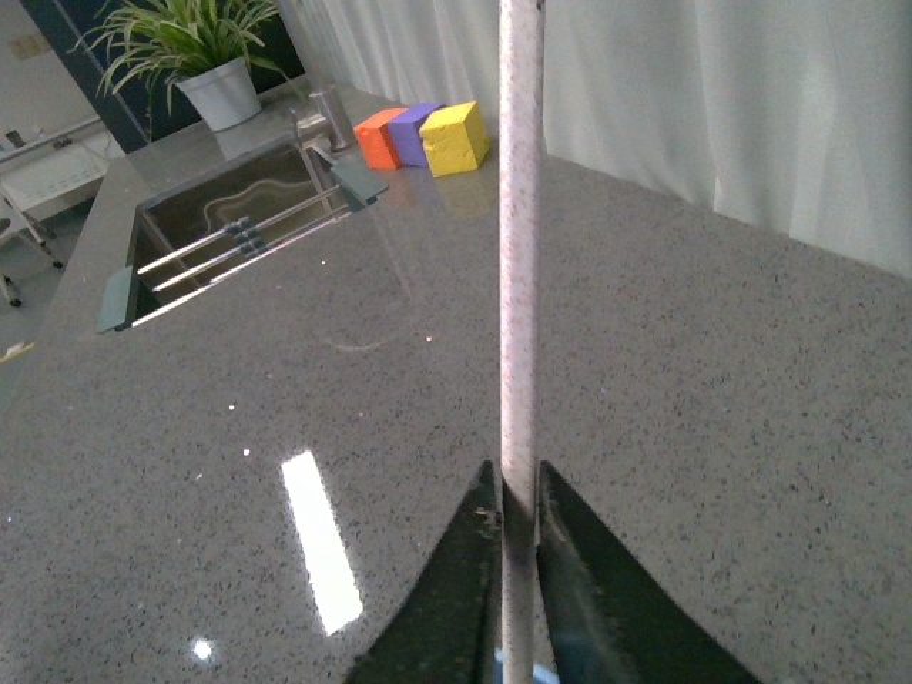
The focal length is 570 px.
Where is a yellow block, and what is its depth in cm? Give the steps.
Position in the image: (453, 136)
Opposite edges: (446, 108), (464, 171)
Apparent span = sqrt((464 - 446)^2 + (171 - 108)^2) = 66 px
Real span: about 7.7 cm
Distance from the camera = focal length * real span / apparent span = 570 * 7.7 / 66 = 66.5 cm
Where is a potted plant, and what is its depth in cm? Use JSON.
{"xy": [191, 43], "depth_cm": 117.3}
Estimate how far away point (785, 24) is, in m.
0.325
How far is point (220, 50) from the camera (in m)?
1.214
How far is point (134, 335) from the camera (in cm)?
60.6
